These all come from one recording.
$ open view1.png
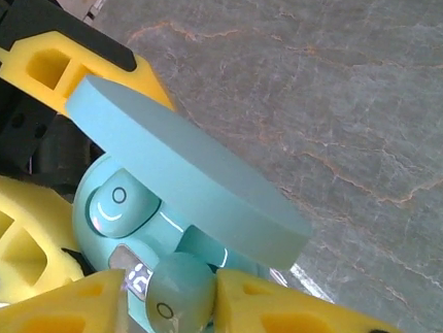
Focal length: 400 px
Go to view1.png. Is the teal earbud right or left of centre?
left

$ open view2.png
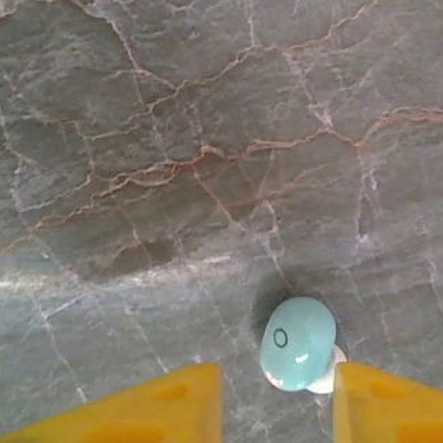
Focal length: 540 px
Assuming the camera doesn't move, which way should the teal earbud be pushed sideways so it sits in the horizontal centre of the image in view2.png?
left

